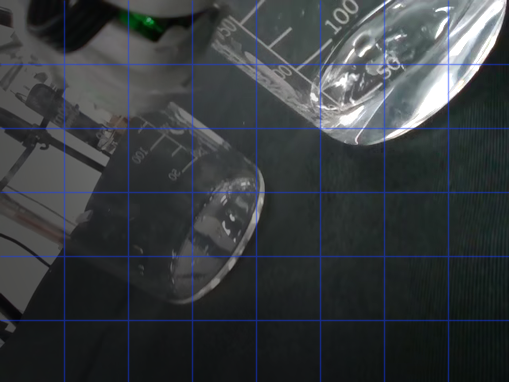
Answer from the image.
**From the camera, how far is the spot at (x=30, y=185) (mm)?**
The spot at (x=30, y=185) sits about 146 millimetres away.

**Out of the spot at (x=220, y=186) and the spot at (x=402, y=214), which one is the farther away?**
The spot at (x=220, y=186), by depth.

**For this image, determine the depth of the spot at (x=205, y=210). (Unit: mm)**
Around 170 millimetres.

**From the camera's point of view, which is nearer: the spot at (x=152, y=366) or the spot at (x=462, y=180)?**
Pretty sure it's the spot at (x=462, y=180).

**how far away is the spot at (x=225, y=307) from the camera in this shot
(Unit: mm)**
Somewhere near 156 millimetres.

